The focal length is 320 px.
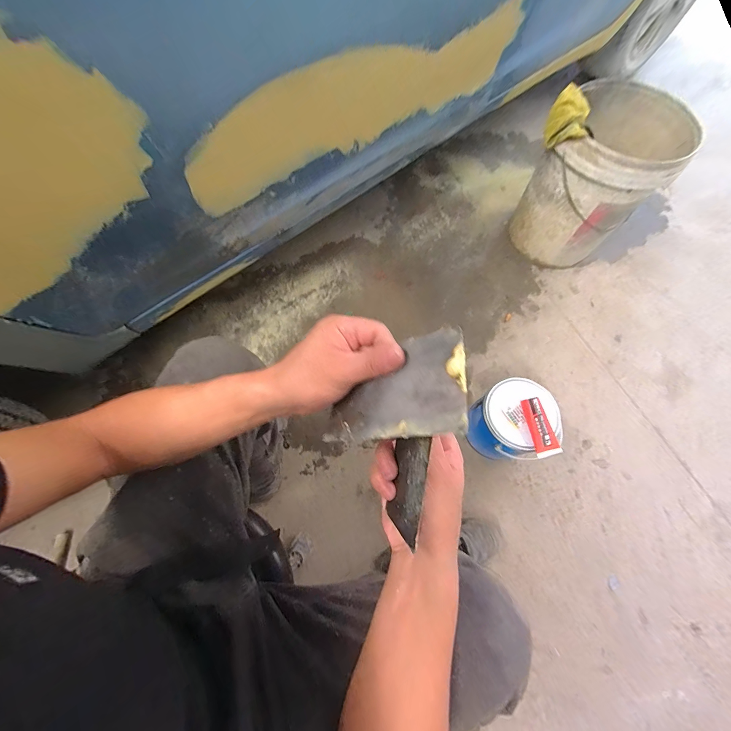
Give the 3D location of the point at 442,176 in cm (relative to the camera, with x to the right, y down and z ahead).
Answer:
(28.3, -69.1, 117.4)

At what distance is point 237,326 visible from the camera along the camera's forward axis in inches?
36.79

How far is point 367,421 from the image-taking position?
0.810ft

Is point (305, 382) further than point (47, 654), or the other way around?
point (47, 654)

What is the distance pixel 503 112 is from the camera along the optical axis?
1.261 meters

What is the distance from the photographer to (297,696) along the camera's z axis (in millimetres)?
358

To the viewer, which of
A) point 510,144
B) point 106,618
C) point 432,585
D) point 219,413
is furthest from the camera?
point 510,144

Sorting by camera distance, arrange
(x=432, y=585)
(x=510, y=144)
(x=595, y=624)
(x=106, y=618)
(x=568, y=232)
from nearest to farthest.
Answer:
1. (x=432, y=585)
2. (x=106, y=618)
3. (x=595, y=624)
4. (x=568, y=232)
5. (x=510, y=144)

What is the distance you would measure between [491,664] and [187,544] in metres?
0.340

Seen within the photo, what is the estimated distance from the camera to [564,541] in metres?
0.743

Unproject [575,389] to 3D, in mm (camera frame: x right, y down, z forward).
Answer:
(568, 64, 869)

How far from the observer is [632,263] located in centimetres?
101.8

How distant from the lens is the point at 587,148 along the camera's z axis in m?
0.693

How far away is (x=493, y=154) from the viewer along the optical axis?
1214mm

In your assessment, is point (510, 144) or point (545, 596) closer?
point (545, 596)

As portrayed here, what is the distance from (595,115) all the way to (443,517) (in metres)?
1.108

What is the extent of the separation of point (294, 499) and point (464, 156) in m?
1.314

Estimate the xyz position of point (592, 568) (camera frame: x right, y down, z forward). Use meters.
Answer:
(0.513, 0.459, 0.725)

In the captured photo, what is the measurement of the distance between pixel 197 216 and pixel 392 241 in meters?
0.651

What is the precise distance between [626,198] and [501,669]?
3.143 ft

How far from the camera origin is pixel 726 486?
0.802 metres

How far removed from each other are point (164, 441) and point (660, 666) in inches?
40.13

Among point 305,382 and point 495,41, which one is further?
point 495,41
